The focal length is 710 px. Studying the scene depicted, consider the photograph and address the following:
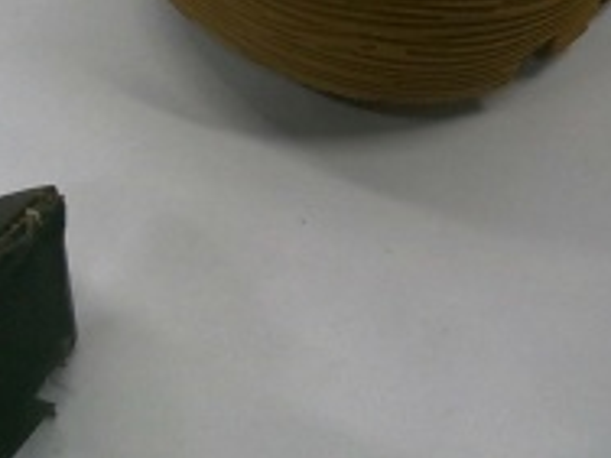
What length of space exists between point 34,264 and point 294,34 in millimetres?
46

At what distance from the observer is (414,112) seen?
116 mm

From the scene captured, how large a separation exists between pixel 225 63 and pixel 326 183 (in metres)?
0.030

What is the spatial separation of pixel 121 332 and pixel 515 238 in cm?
5.9

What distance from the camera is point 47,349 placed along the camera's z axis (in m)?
0.082

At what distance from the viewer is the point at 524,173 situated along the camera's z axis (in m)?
0.110

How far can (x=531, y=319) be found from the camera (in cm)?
10.0

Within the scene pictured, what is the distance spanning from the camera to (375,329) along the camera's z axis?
100 mm

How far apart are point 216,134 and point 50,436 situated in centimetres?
5.0

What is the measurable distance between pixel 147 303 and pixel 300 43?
4.3 cm

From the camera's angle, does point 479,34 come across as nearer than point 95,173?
Yes

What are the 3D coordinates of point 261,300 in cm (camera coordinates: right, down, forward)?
(-0.6, 1.0, 10.3)

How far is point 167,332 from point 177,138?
3.3 cm

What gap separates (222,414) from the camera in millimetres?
96

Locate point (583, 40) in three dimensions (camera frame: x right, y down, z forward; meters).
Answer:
(0.049, -0.033, 0.121)

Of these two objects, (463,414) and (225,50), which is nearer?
(463,414)

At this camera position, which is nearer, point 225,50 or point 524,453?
point 524,453

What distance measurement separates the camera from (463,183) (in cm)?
11.0

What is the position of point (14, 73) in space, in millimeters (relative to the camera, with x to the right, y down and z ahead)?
(-51, -27, 124)

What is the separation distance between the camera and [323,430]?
9.5cm

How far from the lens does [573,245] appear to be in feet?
0.342
